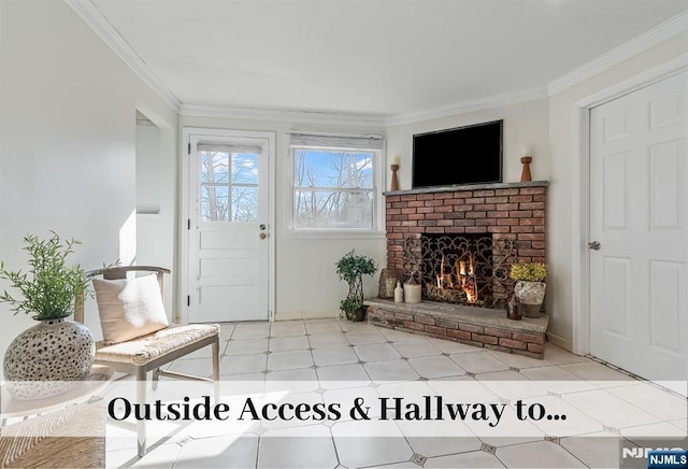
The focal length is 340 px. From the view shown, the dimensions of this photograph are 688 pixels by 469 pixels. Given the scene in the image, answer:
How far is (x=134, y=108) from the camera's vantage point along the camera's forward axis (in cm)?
255

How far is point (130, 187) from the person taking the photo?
247cm

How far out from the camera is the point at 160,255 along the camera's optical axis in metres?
3.39

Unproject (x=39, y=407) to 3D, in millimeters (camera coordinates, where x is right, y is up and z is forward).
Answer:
(-971, -550, 1089)

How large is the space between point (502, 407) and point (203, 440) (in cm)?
160

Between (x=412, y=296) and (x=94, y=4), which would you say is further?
(x=412, y=296)

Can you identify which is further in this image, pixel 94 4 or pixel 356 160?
pixel 356 160

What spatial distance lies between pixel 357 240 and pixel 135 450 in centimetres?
268

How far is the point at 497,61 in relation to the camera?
2598 millimetres

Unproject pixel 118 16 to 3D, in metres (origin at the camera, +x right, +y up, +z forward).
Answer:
(-1.34, 1.29, 2.03)

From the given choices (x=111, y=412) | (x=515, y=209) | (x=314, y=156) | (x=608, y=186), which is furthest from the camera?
(x=314, y=156)

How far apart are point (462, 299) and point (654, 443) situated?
1.88 m

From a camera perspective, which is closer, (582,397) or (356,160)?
(582,397)

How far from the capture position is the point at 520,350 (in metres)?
2.72

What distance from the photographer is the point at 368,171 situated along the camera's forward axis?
12.9 ft

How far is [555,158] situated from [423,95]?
4.25 feet

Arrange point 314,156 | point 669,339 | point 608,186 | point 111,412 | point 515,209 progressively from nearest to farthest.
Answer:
point 111,412
point 669,339
point 608,186
point 515,209
point 314,156

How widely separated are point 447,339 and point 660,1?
2.67 m

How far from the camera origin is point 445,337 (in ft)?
10.2

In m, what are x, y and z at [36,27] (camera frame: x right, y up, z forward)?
(-1.42, 0.96, 1.58)

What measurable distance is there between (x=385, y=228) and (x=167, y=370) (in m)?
2.48

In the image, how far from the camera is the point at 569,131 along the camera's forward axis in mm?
2809

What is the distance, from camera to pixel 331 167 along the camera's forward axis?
385 centimetres
